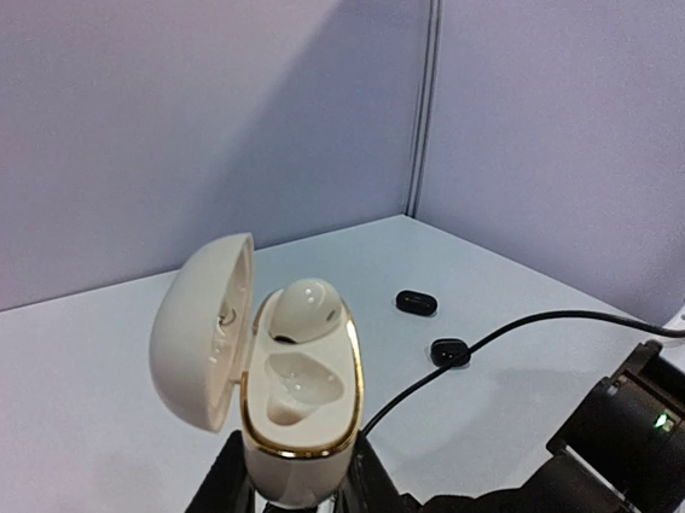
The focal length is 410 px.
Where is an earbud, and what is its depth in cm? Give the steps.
Location: (307, 310)
Endpoints: (275, 308), (341, 314)
Span in pixels = √((341 - 275)² + (314 - 308)²) = 66 px
Actual span ≈ 1.5 cm
Distance from the camera = focal length · actual span / span in pixels = 410 · 1.5 / 66 = 9.3 cm
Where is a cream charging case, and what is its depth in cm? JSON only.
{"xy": [300, 389], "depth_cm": 7.5}
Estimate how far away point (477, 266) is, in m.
0.80
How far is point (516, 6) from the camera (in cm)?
73.3
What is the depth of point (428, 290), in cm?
69.5
